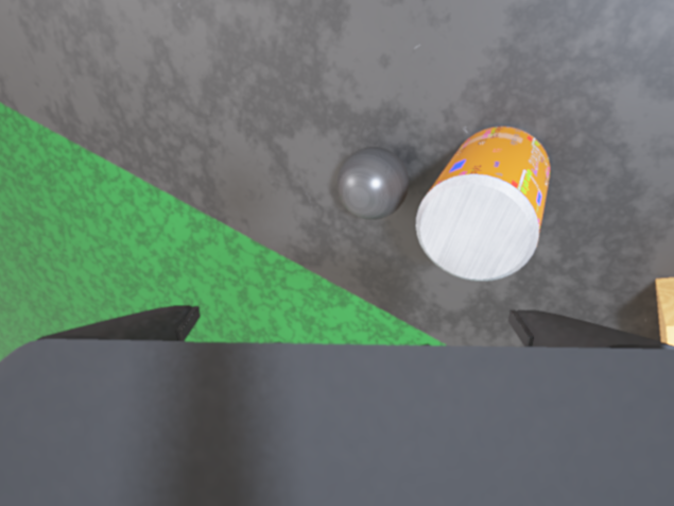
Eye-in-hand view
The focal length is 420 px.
point column 646, row 131 or the can at column 486, row 205 in front:
the can at column 486, row 205
point column 571, row 88 camera range:
29.6 cm
point column 405, row 80 distance to camera:
34.2 cm
farther from lens, point column 147, row 82 or point column 186, row 234:
point column 186, row 234
point column 92, row 235 depth value:
233.3 cm
